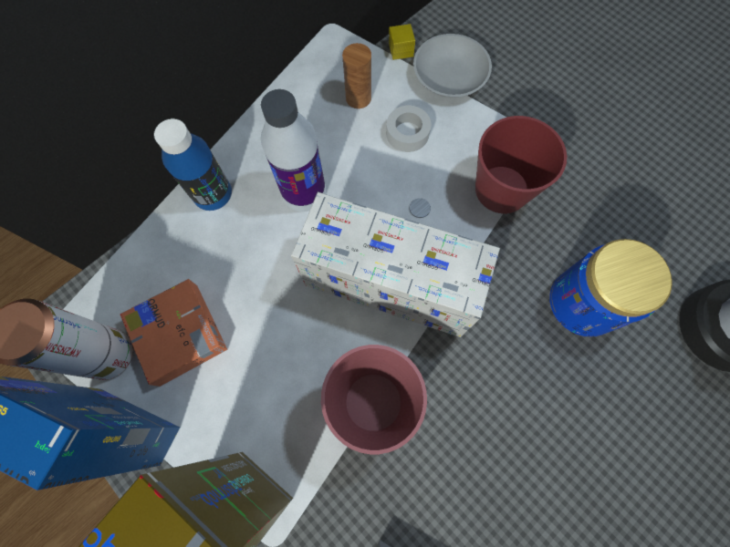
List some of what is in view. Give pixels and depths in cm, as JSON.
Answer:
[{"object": "bottle", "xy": [291, 150], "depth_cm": 42.0}, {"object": "cup", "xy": [373, 399], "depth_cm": 46.0}, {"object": "bowl", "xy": [452, 65], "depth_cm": 58.7}, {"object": "box", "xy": [394, 264], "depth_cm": 40.7}]

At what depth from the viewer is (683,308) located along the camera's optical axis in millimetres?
482

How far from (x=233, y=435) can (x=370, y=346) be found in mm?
183

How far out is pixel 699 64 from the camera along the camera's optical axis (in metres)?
0.589

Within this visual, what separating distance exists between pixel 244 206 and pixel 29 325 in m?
0.245

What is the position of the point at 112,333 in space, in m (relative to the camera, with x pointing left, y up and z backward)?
(0.248, -0.059, -0.450)

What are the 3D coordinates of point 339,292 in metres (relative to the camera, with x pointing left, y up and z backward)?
(0.026, -0.019, -0.476)

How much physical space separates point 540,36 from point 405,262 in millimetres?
414

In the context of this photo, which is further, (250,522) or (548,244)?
(548,244)

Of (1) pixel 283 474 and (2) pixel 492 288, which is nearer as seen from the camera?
(1) pixel 283 474

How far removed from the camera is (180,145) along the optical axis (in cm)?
42.7

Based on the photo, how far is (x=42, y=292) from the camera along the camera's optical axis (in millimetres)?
1288

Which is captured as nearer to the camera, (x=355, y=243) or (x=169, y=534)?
(x=169, y=534)

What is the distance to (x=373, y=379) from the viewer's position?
0.466 m

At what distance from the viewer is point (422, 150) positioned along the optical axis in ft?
1.816

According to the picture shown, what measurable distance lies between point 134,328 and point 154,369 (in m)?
0.049

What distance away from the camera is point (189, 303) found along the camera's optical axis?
0.470 m

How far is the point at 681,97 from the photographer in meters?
0.574
